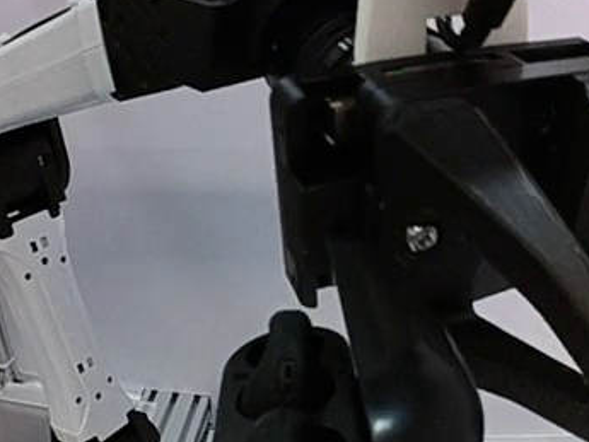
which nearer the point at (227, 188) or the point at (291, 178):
The point at (291, 178)
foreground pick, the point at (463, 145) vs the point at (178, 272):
The point at (463, 145)
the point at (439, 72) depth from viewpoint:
13 cm
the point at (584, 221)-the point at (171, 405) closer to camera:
The point at (584, 221)
